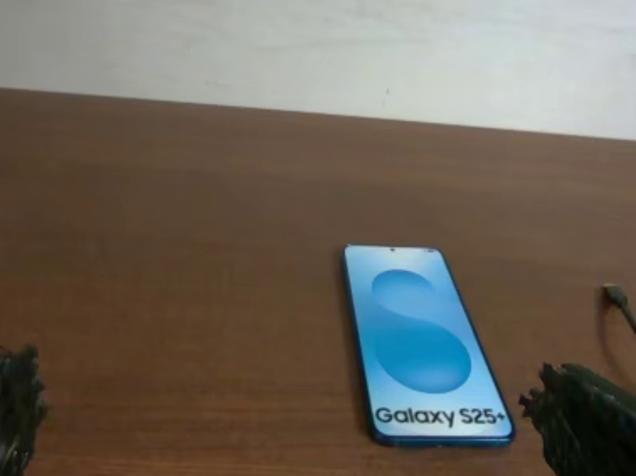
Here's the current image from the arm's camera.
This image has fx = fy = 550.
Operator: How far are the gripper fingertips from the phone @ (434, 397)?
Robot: Around 22.8 cm
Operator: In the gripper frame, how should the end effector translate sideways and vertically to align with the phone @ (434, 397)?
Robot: Right: 7.4 cm, then down: 15.7 cm
